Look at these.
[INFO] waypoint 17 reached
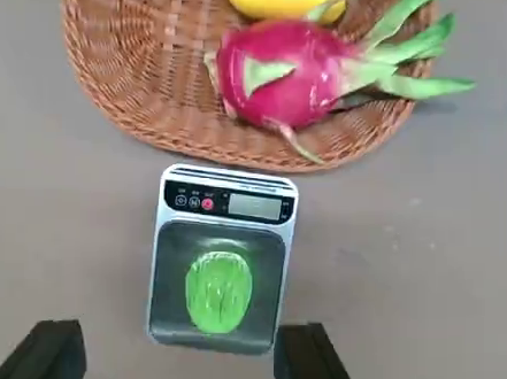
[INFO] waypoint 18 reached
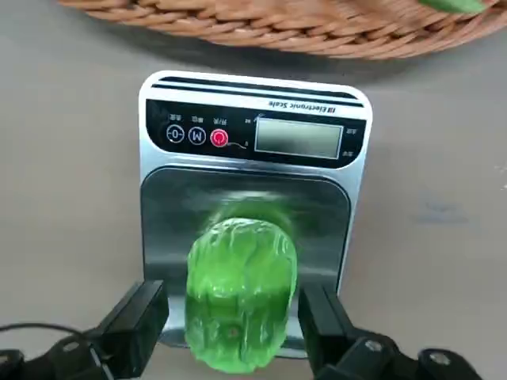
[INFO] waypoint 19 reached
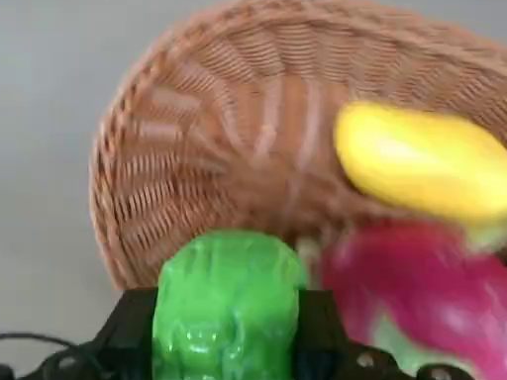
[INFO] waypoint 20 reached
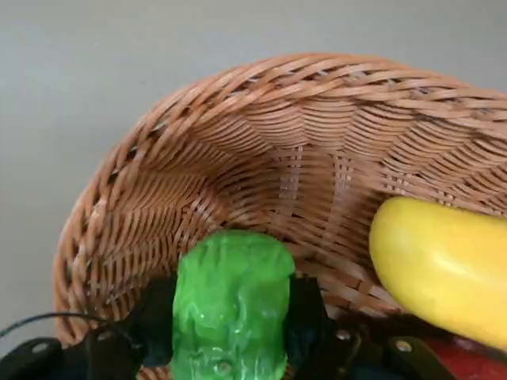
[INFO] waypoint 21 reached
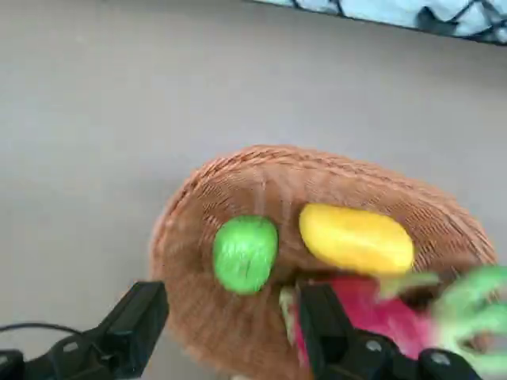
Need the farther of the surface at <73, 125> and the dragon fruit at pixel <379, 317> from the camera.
surface at <73, 125>
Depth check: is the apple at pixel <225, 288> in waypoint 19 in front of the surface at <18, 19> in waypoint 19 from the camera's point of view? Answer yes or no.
Yes
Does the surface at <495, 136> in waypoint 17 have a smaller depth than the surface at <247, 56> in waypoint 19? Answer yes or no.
No
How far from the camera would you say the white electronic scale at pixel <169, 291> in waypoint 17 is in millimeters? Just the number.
477
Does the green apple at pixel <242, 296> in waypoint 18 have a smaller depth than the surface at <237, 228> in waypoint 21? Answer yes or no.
Yes
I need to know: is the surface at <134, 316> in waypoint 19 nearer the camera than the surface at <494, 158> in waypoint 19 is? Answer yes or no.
Yes
